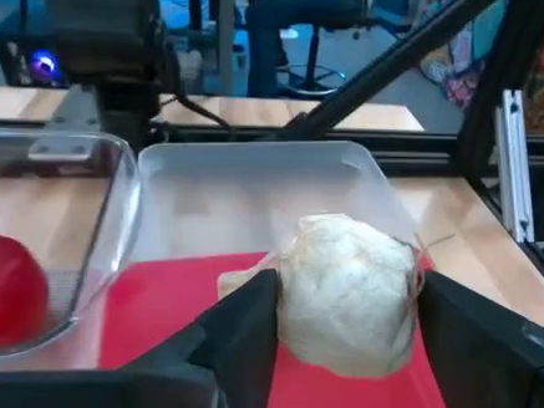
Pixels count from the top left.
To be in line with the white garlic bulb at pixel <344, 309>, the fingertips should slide 0.002 meters to the left.
